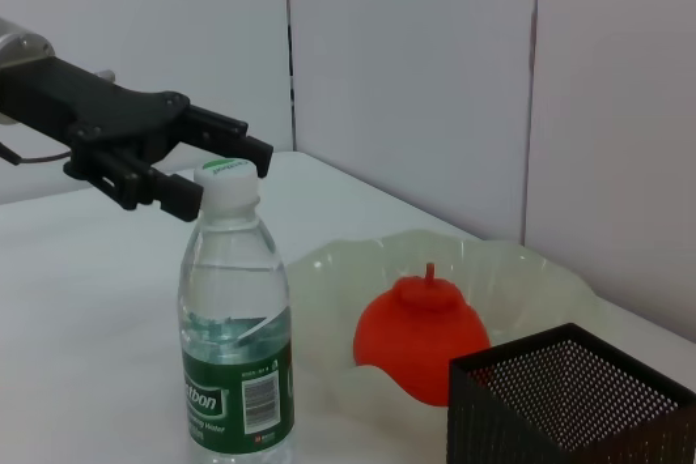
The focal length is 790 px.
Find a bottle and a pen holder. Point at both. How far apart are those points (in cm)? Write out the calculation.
Bottle: at (234, 322), depth: about 40.1 cm
Pen holder: at (555, 401), depth: about 37.3 cm
Difference in the image plane: about 15.5 cm
Depth difference = 40.1 - 37.3 = 2.8 cm
Distance = sqrt(difference in the image plane^2 + depth difference^2) = sqrt(15.5^2 + 2.8^2) = 15.8 cm
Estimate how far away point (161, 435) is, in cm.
48.0
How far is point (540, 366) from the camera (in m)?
0.366
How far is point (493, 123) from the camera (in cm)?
70.8
